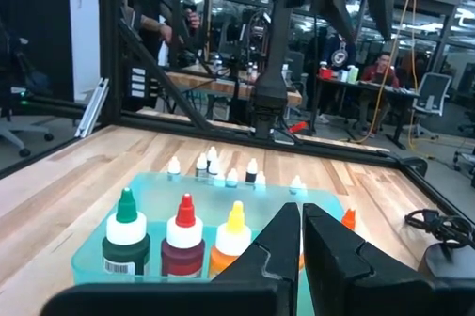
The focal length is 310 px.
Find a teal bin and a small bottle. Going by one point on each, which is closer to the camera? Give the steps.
Teal bin: pixel (158, 188), depth ~ 37.8 cm
Small bottle: pixel (233, 235), depth ~ 23.4 cm
Depths: 23.4 < 37.8
Answer: small bottle
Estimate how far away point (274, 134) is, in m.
0.82
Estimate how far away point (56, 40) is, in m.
3.03
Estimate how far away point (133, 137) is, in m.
0.70
